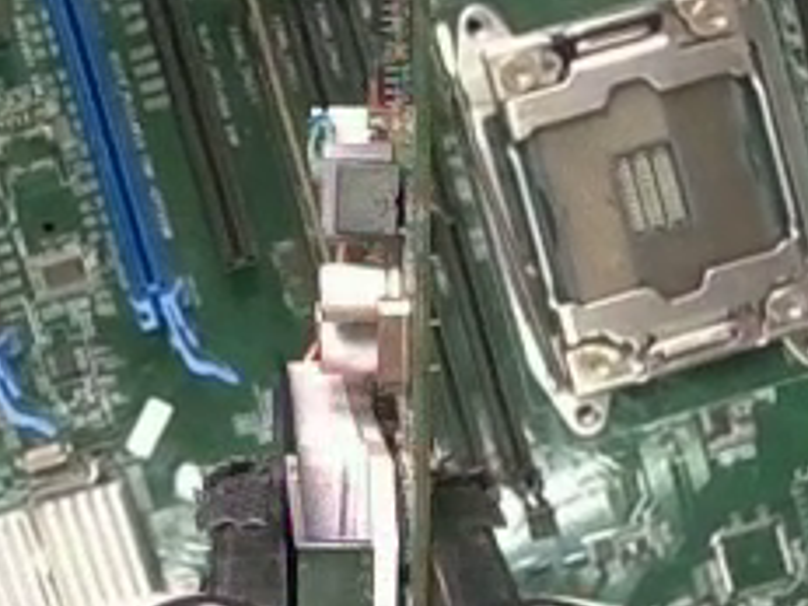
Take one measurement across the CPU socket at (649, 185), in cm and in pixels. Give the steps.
Real size ~ 8.2 cm
Edges: (602, 20), (701, 363)
Size in the image = sqrt((701 - 602)**2 + (363 - 20)**2) = 357 px
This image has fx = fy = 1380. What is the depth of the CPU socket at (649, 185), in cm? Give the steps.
Distance from the camera = focal length * real size / size in the image = 1380 * 8.2 / 357 = 31.7 cm
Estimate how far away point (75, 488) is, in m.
0.314
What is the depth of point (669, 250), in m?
0.317
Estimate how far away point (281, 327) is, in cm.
31.7
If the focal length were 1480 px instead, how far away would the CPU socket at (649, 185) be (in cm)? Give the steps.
Distance from the camera = focal length * real size / size in the image = 1480 * 8.2 / 357 = 34.0 cm
